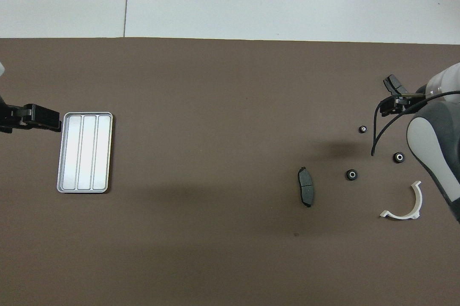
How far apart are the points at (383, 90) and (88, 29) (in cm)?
95.5
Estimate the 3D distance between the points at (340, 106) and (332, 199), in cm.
28.4
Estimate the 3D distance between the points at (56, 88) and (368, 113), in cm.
96.5
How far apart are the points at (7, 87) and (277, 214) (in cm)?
91.7
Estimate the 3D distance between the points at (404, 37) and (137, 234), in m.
1.028
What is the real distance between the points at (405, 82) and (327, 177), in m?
0.393
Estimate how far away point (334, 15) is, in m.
0.950
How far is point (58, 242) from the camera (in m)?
0.826
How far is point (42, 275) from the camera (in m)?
0.817
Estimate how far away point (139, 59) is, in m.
0.922
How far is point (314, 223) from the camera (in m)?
0.855
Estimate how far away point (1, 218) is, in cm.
84.6
